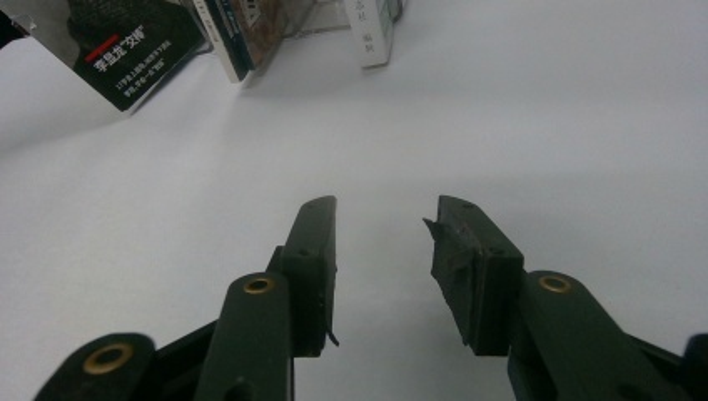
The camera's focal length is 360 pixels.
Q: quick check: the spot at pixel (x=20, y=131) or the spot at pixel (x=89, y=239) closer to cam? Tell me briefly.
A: Looks like the spot at pixel (x=89, y=239).
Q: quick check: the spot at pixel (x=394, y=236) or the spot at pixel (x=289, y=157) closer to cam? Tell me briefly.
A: Looks like the spot at pixel (x=394, y=236).
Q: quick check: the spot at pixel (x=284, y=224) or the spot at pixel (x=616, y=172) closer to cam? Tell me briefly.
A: Looks like the spot at pixel (x=616, y=172).
